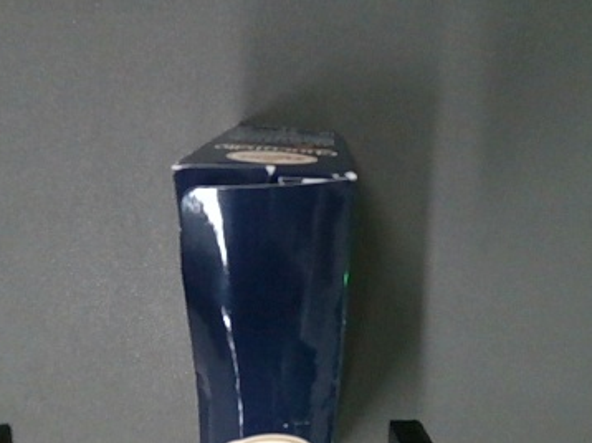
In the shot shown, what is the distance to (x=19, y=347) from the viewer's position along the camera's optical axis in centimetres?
25.8

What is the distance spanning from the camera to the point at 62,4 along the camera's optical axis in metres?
0.225

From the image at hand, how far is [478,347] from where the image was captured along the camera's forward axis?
25.4cm

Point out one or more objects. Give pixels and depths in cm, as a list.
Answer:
- cookie box [267,359]: 13.0 cm

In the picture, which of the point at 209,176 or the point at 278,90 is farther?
the point at 278,90

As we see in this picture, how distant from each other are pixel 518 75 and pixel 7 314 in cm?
21.9

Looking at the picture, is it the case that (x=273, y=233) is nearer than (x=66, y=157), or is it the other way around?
(x=273, y=233)

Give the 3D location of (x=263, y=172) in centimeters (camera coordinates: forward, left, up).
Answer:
(12.5, 0.6, 1.0)

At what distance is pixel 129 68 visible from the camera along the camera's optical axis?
231 mm

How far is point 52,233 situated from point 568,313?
0.663ft

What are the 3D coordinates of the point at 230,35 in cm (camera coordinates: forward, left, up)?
(22.7, 2.4, 6.6)

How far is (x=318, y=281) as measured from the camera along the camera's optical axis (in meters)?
0.131

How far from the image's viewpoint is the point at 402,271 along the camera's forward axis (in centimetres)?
24.9

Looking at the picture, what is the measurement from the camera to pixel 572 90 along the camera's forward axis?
0.238m

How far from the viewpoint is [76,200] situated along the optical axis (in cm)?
24.5

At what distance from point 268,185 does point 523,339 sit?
0.169 meters

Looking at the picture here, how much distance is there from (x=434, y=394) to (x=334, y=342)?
133 mm

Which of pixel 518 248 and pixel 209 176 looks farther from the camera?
pixel 518 248
